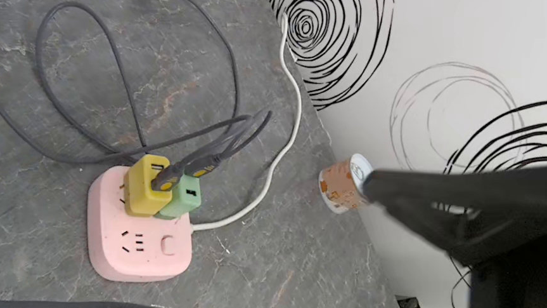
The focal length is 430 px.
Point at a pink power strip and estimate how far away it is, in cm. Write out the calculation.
Location: (137, 247)
Edge pixels: (87, 223), (190, 223)
Apparent size = 190 - 87 = 103 px
Actual size ≈ 10.0 cm
Distance = focal length × actual size / apparent size = 430 × 10.0 / 103 = 41.7 cm
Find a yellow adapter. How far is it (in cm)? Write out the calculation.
Location: (146, 202)
Edge pixels: (148, 154), (148, 216)
Apparent size = 216 - 154 = 62 px
Actual size ≈ 5.1 cm
Distance = focal length × actual size / apparent size = 430 × 5.1 / 62 = 35.4 cm
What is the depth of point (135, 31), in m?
0.517
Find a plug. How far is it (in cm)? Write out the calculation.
Location: (187, 197)
Edge pixels: (171, 219), (198, 178)
Apparent size = √((198 - 171)² + (219 - 178)²) = 49 px
Actual size ≈ 4.4 cm
Distance = focal length × actual size / apparent size = 430 × 4.4 / 49 = 38.6 cm
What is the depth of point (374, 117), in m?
0.765
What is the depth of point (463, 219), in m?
0.203
